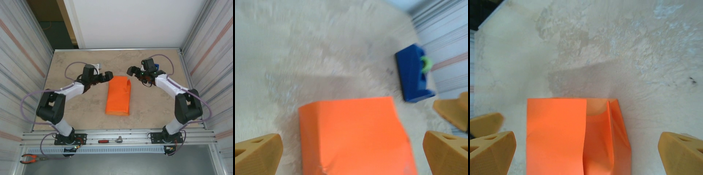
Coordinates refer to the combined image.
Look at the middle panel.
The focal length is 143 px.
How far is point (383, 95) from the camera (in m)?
0.336
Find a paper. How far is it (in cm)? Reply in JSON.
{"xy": [351, 135], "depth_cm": 15.3}
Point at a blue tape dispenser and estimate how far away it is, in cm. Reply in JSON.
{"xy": [413, 72], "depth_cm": 37.6}
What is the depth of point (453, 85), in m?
0.606
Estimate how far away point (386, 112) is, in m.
0.200
